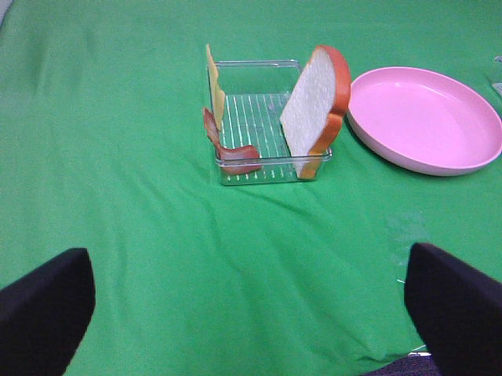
Aligning the TCP with the slice at column 316, row 107 requires a shift to the right.
Laterally, the green cloth at column 252, row 280 lies away from the gripper tips by 0.6cm right.
Measured along the approach axis, the fingertips are short of the green cloth at column 252, row 280 by 22.1cm.
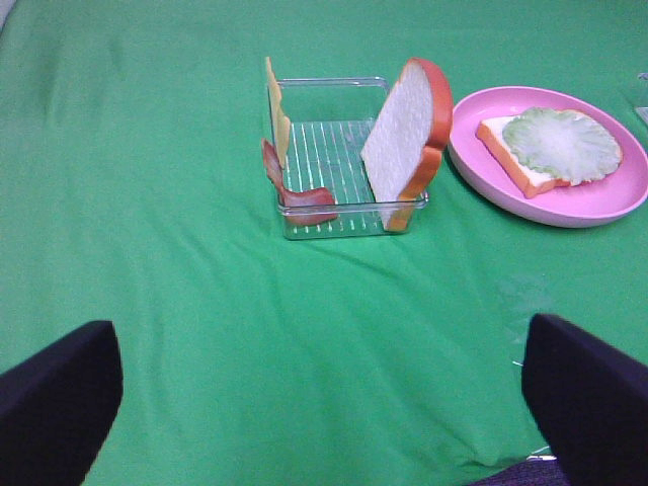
Aligning the TCP with the green cloth at column 342, row 359 requires a shift to the right.
Laterally, the slice at column 401, row 154 lies away from the gripper tips by 7.5cm right.
Measured along the approach axis, the fingertips are short of the slice at column 401, row 154 by 33.1cm.
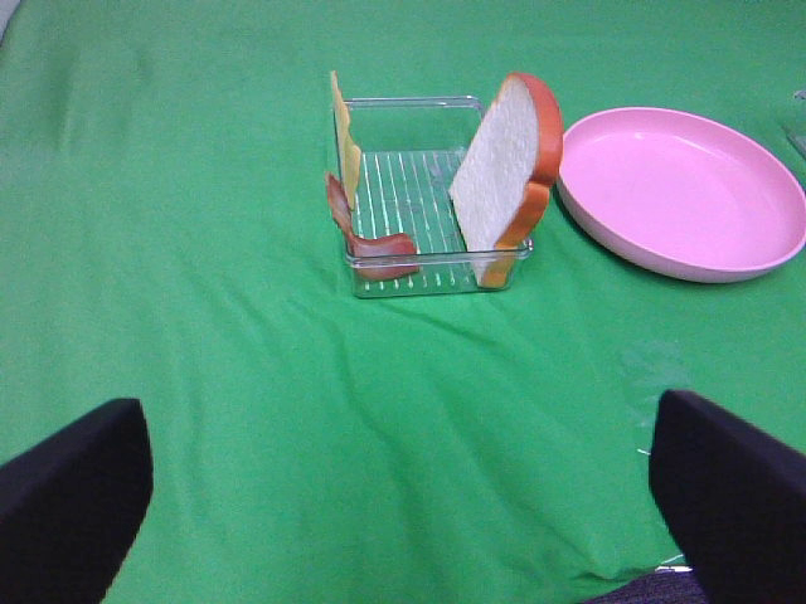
Aligning the TCP with the green cloth at column 430, row 447 requires a shift to the right.
Laterally, the slice at column 508, row 173 lies away from the gripper tips by 7.9cm right.
Measured along the approach axis, the fingertips are short of the green cloth at column 430, row 447 by 22.3cm.
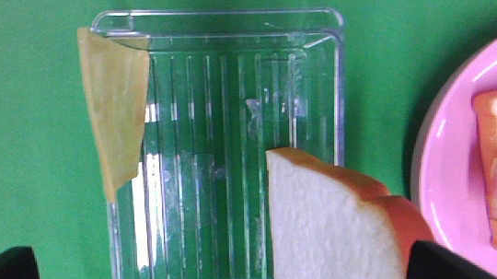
Aligning the TCP with the slice at column 495, row 107 requires a shift to the right.
Laterally, the tray at column 246, row 84 lies away from the gripper tips by 1.8cm right.
Measured along the approach axis, the fingertips are short of the tray at column 246, row 84 by 19.0cm.
